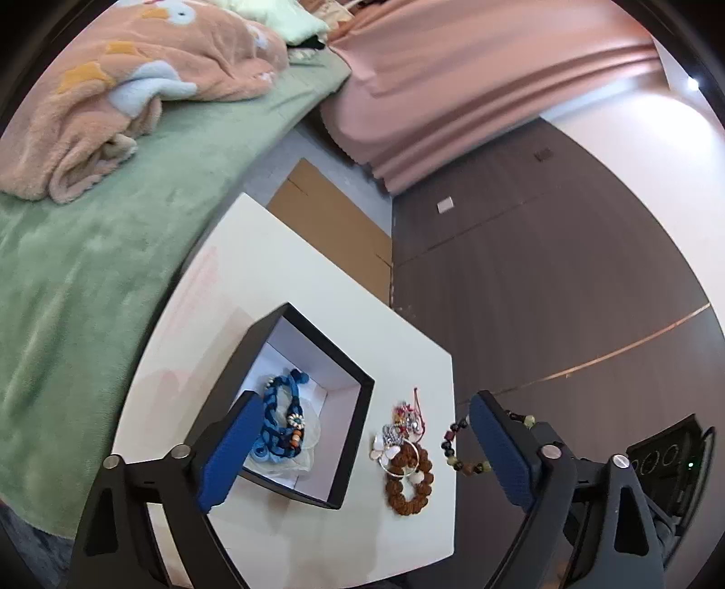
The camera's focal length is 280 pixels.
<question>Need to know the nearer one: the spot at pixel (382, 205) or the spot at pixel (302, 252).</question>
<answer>The spot at pixel (302, 252).</answer>
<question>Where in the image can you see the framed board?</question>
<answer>I don't see a framed board.</answer>
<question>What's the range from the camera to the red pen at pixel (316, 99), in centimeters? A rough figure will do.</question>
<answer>I can't see the red pen here.</answer>
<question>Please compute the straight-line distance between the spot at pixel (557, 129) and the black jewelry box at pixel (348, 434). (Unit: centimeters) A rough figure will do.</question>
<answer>169 cm.</answer>
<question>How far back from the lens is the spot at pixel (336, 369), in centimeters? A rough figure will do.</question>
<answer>22 cm.</answer>
